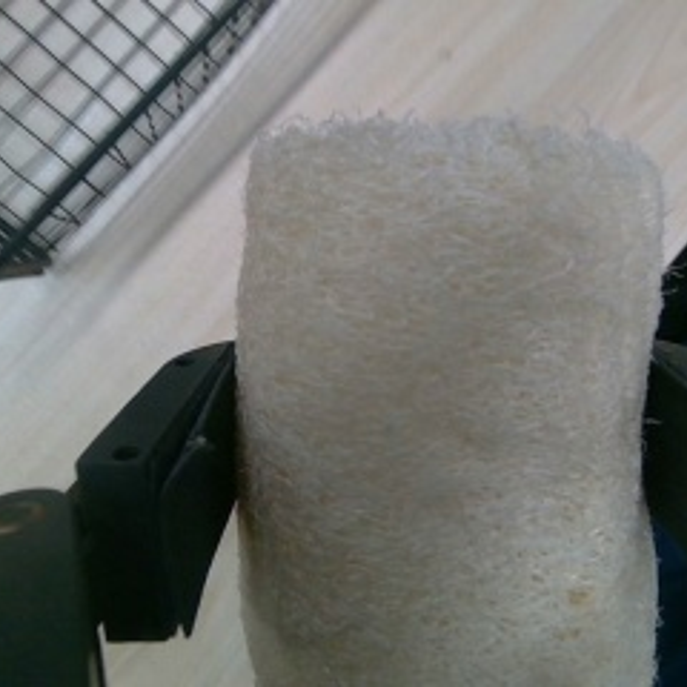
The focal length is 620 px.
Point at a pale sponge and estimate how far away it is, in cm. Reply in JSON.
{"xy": [450, 284], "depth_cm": 7.2}
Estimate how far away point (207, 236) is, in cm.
24.4
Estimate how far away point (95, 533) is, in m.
0.07
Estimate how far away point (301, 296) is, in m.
0.07
